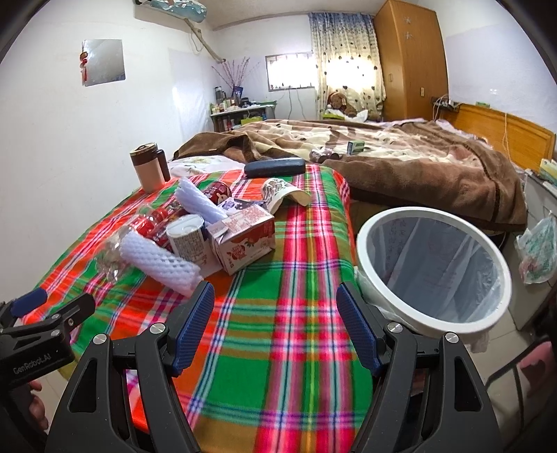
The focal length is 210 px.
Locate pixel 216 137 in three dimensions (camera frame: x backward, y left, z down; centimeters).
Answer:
(-101.7, 29.7, -48.9)

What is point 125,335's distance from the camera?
16.6 cm

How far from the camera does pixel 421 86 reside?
132.0 cm

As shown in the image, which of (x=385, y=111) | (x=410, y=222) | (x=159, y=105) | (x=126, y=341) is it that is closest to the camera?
(x=126, y=341)

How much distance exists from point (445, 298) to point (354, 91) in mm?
2710

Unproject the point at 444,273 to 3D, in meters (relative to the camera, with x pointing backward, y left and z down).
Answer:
(-0.283, -0.301, 0.074)

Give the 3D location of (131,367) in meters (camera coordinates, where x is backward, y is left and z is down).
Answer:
(-0.059, 0.057, 0.055)

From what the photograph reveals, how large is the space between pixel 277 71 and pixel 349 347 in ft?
9.783

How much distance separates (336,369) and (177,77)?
235.4 cm

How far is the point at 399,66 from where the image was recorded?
1.346 meters

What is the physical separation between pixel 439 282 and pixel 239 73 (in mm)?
3017

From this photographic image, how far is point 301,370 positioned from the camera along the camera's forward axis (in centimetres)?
13.7

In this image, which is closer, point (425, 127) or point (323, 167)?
point (323, 167)

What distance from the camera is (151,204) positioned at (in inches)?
17.90

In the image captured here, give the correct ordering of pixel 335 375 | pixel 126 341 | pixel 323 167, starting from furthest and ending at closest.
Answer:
pixel 323 167
pixel 335 375
pixel 126 341

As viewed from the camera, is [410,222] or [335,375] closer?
[335,375]

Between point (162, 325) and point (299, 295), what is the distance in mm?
147

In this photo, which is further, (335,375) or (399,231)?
(399,231)

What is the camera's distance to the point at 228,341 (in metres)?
0.165

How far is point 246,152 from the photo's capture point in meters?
0.918

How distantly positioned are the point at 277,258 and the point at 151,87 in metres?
1.887

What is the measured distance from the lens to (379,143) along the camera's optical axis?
3.394 feet

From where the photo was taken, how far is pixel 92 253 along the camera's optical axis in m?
0.302
